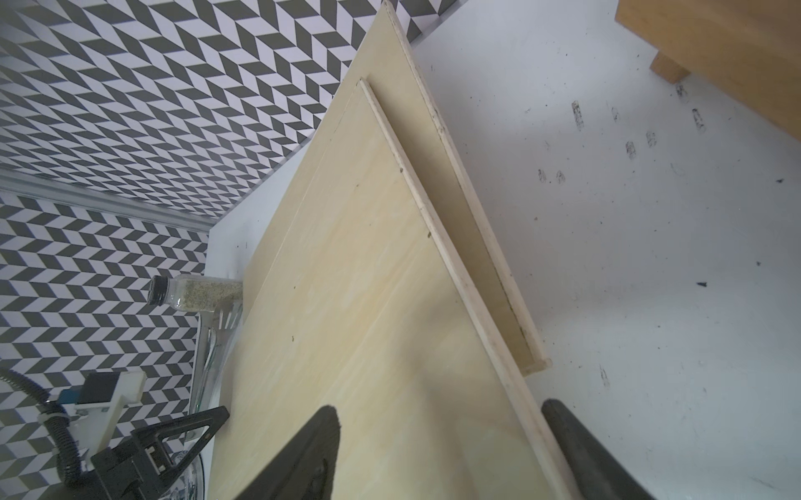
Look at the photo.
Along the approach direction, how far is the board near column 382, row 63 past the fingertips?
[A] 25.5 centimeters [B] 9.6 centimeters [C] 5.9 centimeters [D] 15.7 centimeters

[D]

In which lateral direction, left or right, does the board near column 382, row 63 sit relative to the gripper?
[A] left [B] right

[A]

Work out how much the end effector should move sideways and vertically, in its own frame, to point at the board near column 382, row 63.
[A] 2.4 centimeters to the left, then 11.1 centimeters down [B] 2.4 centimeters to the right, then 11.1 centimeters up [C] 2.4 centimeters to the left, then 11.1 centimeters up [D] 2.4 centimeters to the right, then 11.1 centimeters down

[C]

